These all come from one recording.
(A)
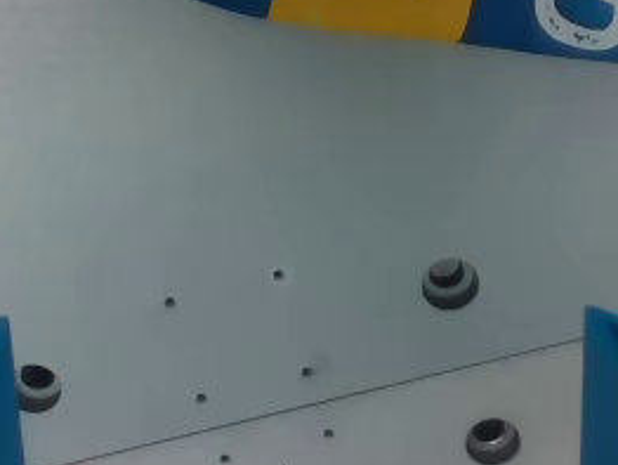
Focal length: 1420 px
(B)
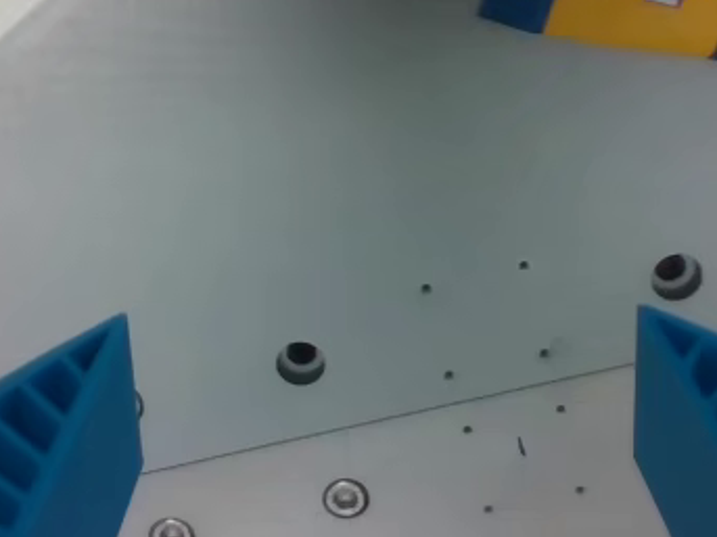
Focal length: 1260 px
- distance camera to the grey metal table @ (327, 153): 43.0 cm
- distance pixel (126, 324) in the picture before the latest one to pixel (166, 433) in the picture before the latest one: 4.1 cm
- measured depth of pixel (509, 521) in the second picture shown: 48.3 cm
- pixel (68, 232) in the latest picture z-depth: 44.2 cm
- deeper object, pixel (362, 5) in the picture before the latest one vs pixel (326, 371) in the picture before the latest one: pixel (326, 371) in the picture before the latest one
